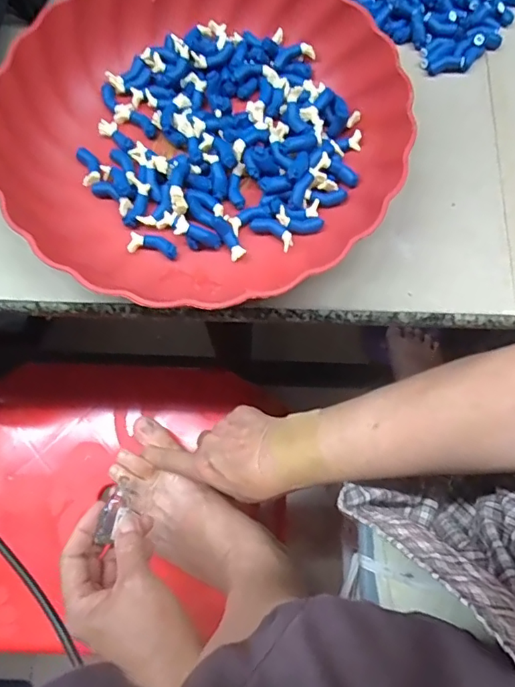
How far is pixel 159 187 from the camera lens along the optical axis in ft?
1.064

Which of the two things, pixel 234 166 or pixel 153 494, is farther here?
pixel 153 494

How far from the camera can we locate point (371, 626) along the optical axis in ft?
0.678

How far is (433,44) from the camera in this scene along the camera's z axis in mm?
363

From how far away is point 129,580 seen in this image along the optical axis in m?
0.338

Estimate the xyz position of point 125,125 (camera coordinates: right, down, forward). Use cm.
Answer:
(-9.0, -14.9, 34.8)

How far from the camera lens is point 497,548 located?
1.157ft

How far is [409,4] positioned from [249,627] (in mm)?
436

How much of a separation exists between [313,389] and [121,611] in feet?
2.007

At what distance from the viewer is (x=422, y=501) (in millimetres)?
423

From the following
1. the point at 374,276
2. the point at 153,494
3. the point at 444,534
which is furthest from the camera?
the point at 153,494

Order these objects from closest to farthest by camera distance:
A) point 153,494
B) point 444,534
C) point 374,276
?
point 374,276 < point 444,534 < point 153,494

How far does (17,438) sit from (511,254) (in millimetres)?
487

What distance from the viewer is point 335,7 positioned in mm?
327

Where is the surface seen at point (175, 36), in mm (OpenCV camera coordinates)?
(-57, -213, 353)

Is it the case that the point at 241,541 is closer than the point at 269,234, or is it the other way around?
the point at 269,234

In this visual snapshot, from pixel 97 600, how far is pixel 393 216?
316mm

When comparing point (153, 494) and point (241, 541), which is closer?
point (241, 541)

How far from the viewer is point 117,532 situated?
37.7 cm

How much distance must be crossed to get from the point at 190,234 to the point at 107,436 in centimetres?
30.4

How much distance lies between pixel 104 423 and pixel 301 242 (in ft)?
1.077

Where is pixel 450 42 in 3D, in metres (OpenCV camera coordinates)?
(0.138, -0.215, 0.360)

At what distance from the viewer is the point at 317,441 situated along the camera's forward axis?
1.233 feet
